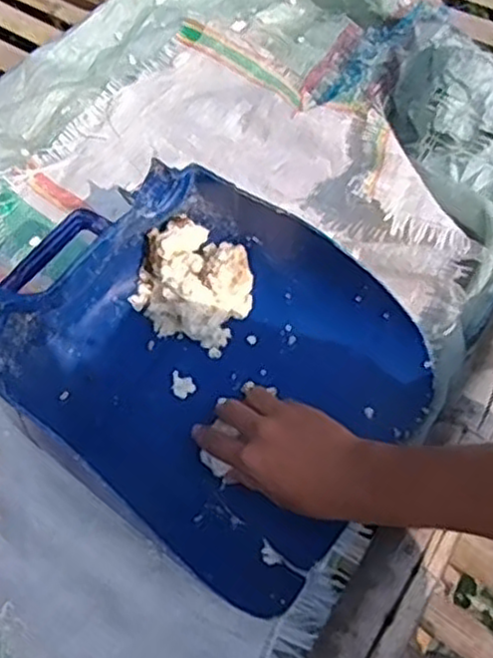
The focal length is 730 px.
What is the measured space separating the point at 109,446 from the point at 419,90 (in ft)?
1.70

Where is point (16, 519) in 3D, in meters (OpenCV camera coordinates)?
(-0.201, 0.166, 0.639)

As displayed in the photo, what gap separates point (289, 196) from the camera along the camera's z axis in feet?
2.72

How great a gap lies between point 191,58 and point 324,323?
1.456 feet

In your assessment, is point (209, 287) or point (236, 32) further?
point (236, 32)

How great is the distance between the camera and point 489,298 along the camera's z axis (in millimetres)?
707

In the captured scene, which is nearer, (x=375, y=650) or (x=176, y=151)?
(x=375, y=650)

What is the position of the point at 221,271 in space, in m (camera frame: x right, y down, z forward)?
(-0.025, -0.056, 0.714)

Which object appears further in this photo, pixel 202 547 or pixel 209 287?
pixel 209 287

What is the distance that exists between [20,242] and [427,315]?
43.7 cm

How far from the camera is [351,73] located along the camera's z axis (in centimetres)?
89.4

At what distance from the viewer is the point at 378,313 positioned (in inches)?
26.45

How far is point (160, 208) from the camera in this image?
2.207 feet

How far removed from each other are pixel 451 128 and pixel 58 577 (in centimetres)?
59.0

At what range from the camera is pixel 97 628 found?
60.0 centimetres

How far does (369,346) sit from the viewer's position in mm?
691

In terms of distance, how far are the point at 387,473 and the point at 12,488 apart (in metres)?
0.34

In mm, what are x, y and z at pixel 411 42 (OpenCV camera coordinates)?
(194, -337, 860)

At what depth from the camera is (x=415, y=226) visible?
0.73 metres

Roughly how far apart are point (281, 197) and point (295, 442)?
343 mm

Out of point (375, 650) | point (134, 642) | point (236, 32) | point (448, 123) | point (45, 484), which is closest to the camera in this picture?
point (375, 650)

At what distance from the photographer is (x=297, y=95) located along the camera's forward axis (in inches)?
35.28

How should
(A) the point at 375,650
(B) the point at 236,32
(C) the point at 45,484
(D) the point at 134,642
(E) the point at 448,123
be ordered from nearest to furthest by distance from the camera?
1. (A) the point at 375,650
2. (D) the point at 134,642
3. (C) the point at 45,484
4. (E) the point at 448,123
5. (B) the point at 236,32
